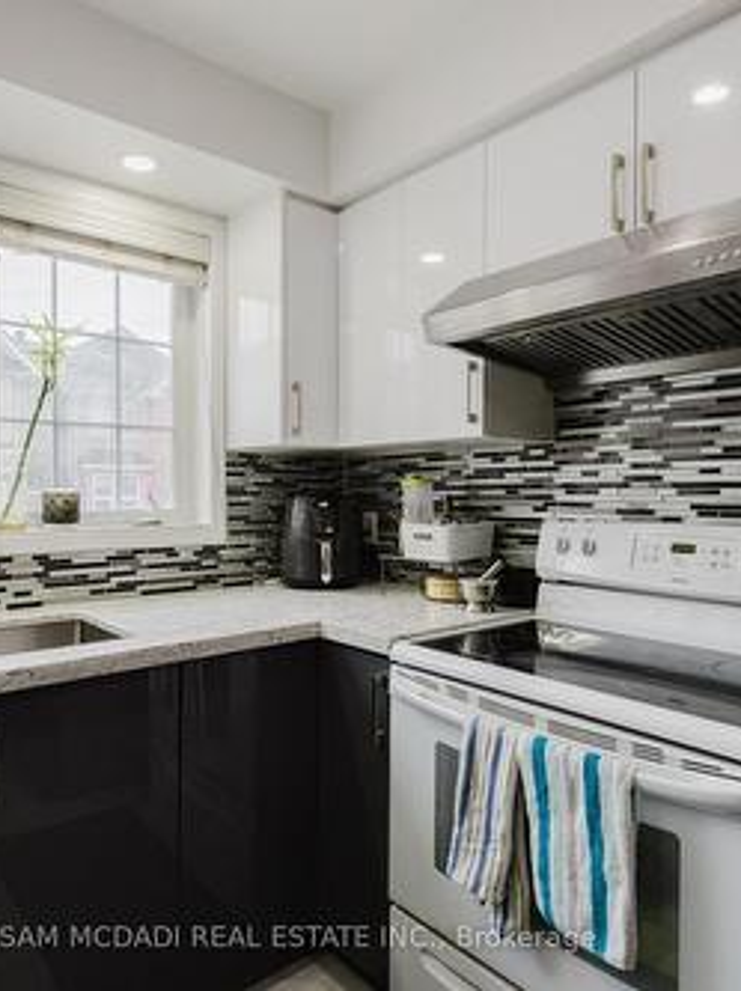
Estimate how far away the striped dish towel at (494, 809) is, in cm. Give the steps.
Endpoints: (482, 715), (495, 927)
Actual size ≈ 36.5 cm
Size in pixels = √((495 - 482)² + (927 - 715)²) = 212 px
Focal length ≈ 690 px
Depth = focal length × actual size / size in pixels = 690 × 36.5 / 212 = 118.8 cm
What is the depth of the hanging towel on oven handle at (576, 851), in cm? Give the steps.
Endpoints: (573, 742), (580, 950)
Actual size ≈ 32.2 cm
Size in pixels = √((580 - 573)² + (950 - 742)²) = 208 px
Depth = focal length × actual size / size in pixels = 690 × 32.2 / 208 = 106.8 cm
